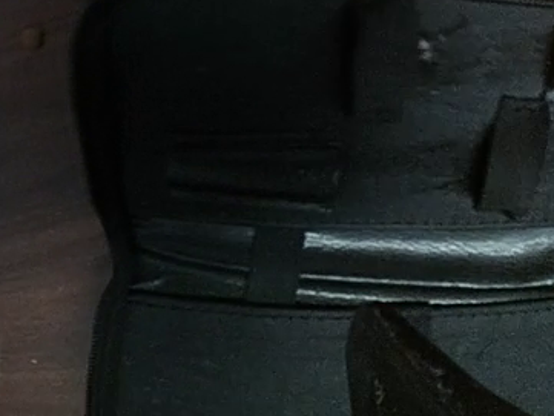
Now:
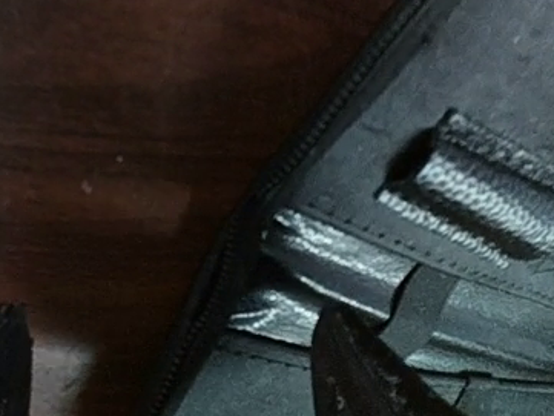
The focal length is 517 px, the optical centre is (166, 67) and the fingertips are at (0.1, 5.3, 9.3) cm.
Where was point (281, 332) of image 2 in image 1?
[171, 288]
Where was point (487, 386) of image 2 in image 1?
[418, 311]
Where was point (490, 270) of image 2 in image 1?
[319, 217]
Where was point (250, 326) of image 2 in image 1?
[148, 288]
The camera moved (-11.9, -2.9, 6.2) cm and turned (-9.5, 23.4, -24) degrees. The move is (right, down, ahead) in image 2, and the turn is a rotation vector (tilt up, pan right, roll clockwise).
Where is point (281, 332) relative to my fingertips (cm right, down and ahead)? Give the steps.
In image 1: (171, 288)
Lens distortion: large, but it mostly cancels out here
Corrected for the turn = (171, 288) rotated by (9.5, -23.4, 24) degrees = (-122, 150)
Disparity in x = -122 - 281 = -403 px
Pixels from centre = -122 - 166 = -288 px
Depth = (focal length * move right - pixels from centre * move ahead) / disparity = (517 * (-11.9) - (-288) * 6.2) / (-403) = (-6152.3 - (-1785.6)) / (-403) = -4366.7 / (-403) = 10.8 cm
Right of the camera ~ 2.7 cm
Down from the camera ~ 6.2 cm
From the fingertips = (right, down, depth) - fingertips = (2.7, 6.2, 10.8) - (0.1, 5.3, 9.3) = (2.6, 0.9, 1.5) cm
Between the fingers? maybe
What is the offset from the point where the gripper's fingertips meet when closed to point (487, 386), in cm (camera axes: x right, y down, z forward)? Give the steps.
In image 1: (418, 311)
Lens distortion: too large to triangulate
Depth by eye ~ 12.6 cm
Right of the camera ~ 10.6 cm
Down from the camera ~ 10.5 cm
From the fingertips = (right, down, depth) - fingertips = (10.6, 10.5, 12.6) - (0.1, 5.3, 9.3) = (10.5, 5.2, 3.3) cm
Between the fingers? no
